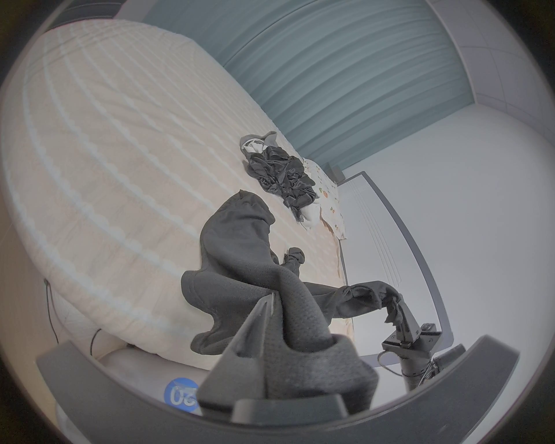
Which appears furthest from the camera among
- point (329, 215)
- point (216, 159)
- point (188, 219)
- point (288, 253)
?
point (329, 215)

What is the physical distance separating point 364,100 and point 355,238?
1398 millimetres

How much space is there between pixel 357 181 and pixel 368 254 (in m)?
0.792

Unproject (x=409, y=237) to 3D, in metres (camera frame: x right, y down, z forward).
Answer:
(0.749, 0.090, 0.668)

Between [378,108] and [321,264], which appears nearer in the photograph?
[321,264]

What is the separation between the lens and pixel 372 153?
4.883 feet

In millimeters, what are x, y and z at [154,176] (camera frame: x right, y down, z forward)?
(-219, -81, 216)

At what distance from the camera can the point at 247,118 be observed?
2.288 feet

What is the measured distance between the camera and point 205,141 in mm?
363

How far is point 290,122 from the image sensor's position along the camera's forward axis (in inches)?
54.97

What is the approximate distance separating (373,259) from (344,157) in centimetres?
133.1

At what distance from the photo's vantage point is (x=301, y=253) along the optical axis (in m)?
0.468

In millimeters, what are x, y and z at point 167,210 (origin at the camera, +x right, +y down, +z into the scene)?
(-185, -20, 218)

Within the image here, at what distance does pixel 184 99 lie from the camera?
13.72 inches

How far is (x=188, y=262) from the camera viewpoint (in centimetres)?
21.5

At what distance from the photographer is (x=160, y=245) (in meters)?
0.189

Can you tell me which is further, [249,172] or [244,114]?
[244,114]

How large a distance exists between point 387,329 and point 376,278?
0.905 feet

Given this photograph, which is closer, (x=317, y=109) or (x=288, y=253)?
(x=288, y=253)

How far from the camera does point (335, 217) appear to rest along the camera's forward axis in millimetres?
949

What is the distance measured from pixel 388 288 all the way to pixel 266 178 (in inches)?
17.94

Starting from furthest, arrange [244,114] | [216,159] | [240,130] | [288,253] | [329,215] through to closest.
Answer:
[329,215], [244,114], [240,130], [288,253], [216,159]

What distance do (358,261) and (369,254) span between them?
3.02 inches
